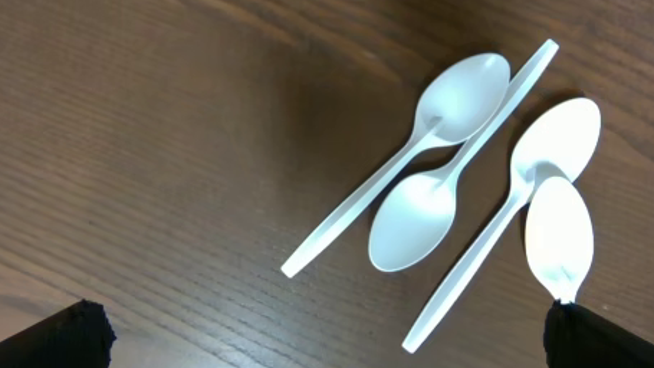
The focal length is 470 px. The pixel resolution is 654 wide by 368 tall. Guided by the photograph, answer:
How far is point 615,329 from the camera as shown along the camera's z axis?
7.9 centimetres

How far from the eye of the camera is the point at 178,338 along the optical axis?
256 millimetres

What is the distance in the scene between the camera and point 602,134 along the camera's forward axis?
0.883 ft

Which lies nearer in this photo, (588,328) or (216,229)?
(588,328)

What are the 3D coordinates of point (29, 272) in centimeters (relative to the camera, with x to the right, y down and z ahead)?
(-16.5, 4.9, 25.7)

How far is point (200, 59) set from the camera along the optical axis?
267 mm

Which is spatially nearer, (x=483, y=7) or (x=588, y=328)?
(x=588, y=328)

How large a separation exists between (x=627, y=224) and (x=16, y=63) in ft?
1.193

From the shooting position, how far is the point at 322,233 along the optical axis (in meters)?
0.261

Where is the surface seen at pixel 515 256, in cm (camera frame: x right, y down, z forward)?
(10.5, 4.0, 26.3)

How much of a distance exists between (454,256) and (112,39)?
0.764 ft

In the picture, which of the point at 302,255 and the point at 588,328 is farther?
the point at 302,255

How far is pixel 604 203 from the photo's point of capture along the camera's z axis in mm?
266

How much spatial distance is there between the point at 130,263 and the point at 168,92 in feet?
0.323

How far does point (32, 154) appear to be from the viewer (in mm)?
262

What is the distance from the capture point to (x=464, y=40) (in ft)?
0.890

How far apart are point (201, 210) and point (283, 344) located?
0.086 meters

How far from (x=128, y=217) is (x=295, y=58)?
0.131 m

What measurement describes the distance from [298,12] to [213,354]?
199mm

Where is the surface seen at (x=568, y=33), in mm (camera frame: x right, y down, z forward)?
(143, -89, 273)

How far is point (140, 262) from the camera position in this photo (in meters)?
0.259
